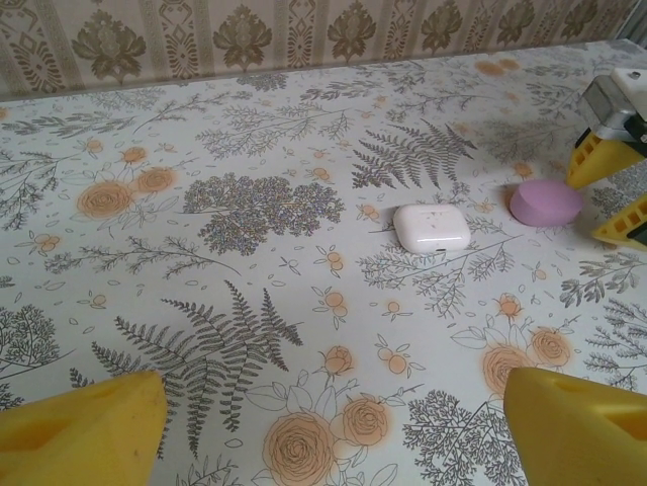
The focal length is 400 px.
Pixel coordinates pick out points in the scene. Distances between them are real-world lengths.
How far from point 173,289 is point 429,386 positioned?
18.2 cm

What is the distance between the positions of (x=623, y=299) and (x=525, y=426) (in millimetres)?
300

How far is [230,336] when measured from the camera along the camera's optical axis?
254 mm

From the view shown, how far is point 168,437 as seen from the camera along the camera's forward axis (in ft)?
0.702

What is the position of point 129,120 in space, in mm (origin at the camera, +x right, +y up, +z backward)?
(-189, 117, -375)

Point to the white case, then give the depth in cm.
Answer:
(432, 226), 30.8 cm

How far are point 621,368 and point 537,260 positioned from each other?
96 millimetres

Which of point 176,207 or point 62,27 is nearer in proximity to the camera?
point 176,207

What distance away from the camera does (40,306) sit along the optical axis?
251mm

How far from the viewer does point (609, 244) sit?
35.1 cm

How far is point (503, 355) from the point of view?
27.0 cm

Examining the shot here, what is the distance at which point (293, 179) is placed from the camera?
352mm

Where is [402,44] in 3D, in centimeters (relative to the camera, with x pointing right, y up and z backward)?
(10.6, 27.9, -54.7)

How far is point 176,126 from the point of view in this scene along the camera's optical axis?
0.379 m

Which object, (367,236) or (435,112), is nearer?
(367,236)

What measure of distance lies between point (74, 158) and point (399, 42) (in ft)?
1.423

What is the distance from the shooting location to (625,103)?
0.822 feet

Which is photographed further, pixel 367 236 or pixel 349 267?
pixel 367 236
